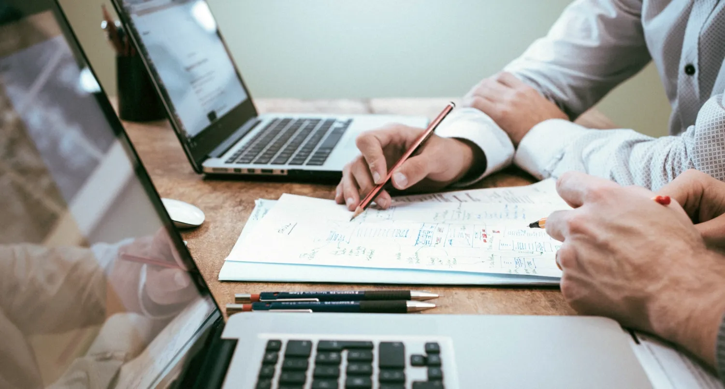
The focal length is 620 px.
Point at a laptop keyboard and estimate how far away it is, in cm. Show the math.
Location: (346, 364)
Endpoints: (262, 364), (442, 366)
Size in the image = √((442 − 262)² + (366 − 364)²) = 180 px
Physical size ≈ 10.3 cm
Depth = focal length × physical size ÷ size in the image = 620 × 10.3 ÷ 180 = 35.5 cm
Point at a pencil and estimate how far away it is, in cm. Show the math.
Location: (656, 199)
Endpoints: (529, 226), (671, 199)
Size in the image = √((671 − 529)² + (226 − 199)²) = 145 px
Physical size ≈ 10.0 cm
Depth = focal length × physical size ÷ size in the image = 620 × 10.0 ÷ 145 = 42.8 cm
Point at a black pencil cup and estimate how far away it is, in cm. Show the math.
Location: (136, 91)
Endpoints: (123, 56), (147, 121)
Size in the image = √((147 − 123)² + (121 − 56)²) = 69 px
Physical size ≈ 9.5 cm
Depth = focal length × physical size ÷ size in the image = 620 × 9.5 ÷ 69 = 85.4 cm
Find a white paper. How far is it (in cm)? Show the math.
Location: (410, 234)
Endpoints: (242, 243), (558, 243)
Size in the image = 558 − 242 = 316 px
Physical size ≈ 26.3 cm
Depth = focal length × physical size ÷ size in the image = 620 × 26.3 ÷ 316 = 51.6 cm
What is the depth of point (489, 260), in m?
0.48
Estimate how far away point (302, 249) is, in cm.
50.1
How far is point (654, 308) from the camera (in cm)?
39.3
